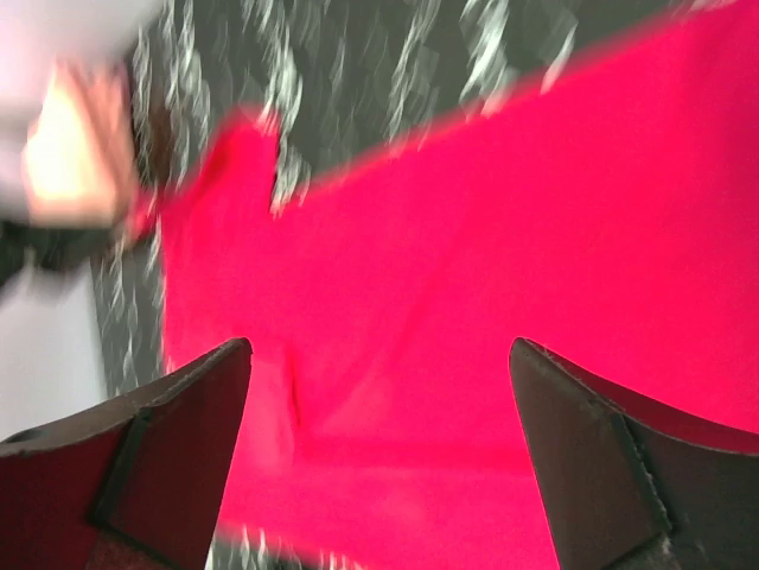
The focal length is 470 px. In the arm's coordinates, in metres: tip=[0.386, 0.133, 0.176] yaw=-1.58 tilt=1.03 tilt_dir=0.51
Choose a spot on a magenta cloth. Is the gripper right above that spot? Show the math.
Magenta cloth: at (581, 220)
Spot straight below the gripper: (556, 315)
Offset right in the picture ≈ 0.016 m
Offset up in the picture ≈ 0.054 m
Picture right, in the arm's axes = (cos(yaw), sin(yaw)) = (cos(-1.58), sin(-1.58)) = (-0.009, -1.000)
Picture up, in the arm's axes = (-sin(yaw), cos(yaw)) = (1.000, -0.009)
Move = offset right * picture right + offset up * picture up = 0.016 * (-0.009, -1.000) + 0.054 * (1.000, -0.009) = (0.054, -0.016) m
Target = tip + move = (0.386, 0.133) + (0.054, -0.016) = (0.440, 0.117) m
Distance to move = sqrt(0.054^2 + (-0.016)^2) = 0.056 m
Lined up (within 0.02 m)? 0.056 >= 0.02, so no
